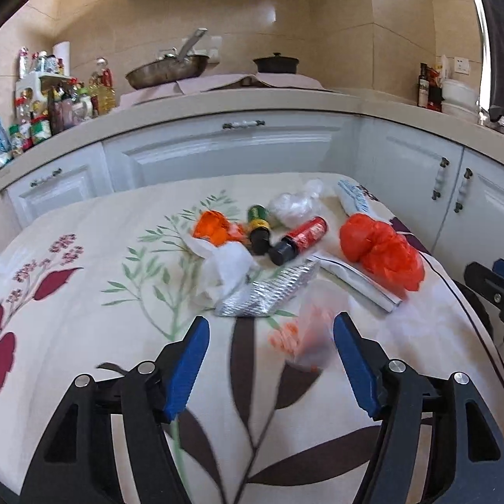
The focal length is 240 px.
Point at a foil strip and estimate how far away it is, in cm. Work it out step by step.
Pixel: (262, 298)
Edges: (263, 280), (276, 309)
Apparent size = sqrt((276 - 263)^2 + (309 - 280)^2) = 32 px
Real size: about 2.4 cm
Depth = focal length * real size / apparent size = 240 * 2.4 / 32 = 18.0 cm
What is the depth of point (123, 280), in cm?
20.2
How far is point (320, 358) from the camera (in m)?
0.138
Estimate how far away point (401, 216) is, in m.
0.656
